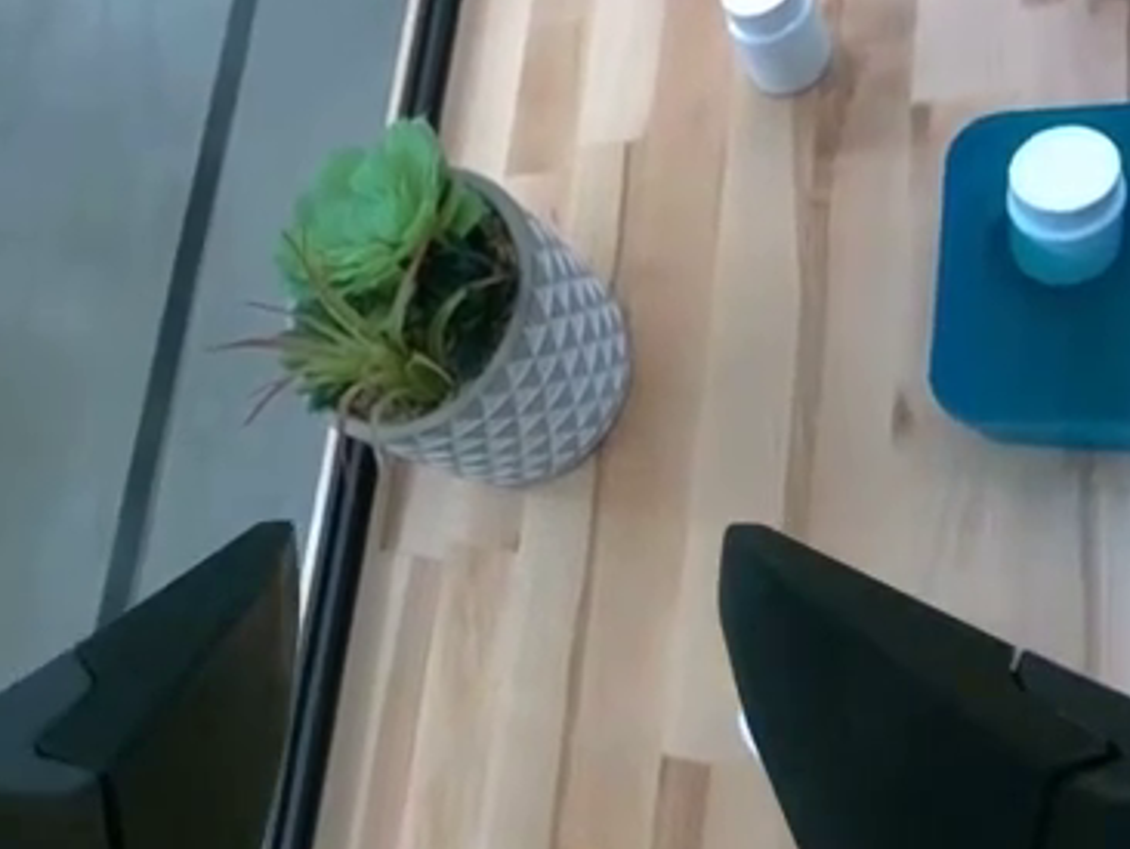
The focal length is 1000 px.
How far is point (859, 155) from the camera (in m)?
0.49
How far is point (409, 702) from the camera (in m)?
0.54
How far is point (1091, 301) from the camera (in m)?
0.42
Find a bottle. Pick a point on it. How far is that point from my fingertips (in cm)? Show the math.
Where the fingertips would meet: pixel (514, 567), depth ≈ 11.0 cm
Bottle: pixel (773, 16), depth ≈ 46.3 cm
Forward = object depth - fingertip depth = 46.3 - 11.0 = 35.3 cm
Right of the fingertips ≈ 15.3 cm
Down from the fingertips ≈ -19.4 cm
Straight-line distance = √(forward² + right² + down²) = √(35.3² + 15.3² + (-19.4)²) = 43.1 cm
